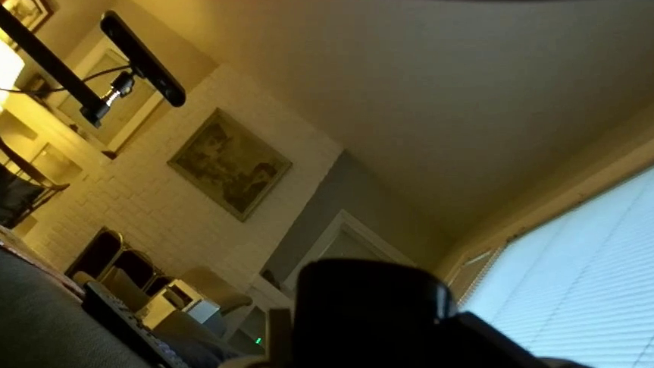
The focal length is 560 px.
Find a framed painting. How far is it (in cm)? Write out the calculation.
Location: (224, 159)
Edges: (194, 133), (266, 193)
Apparent size = sqrt((266 - 194)**2 + (193 - 133)**2) = 94 px
Real size ~ 68.8 cm
Distance from the camera = focal length * real size / apparent size = 560 * 68.8 / 94 = 409.9 cm
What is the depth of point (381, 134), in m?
3.614
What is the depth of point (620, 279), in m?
1.584
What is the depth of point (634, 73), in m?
2.181
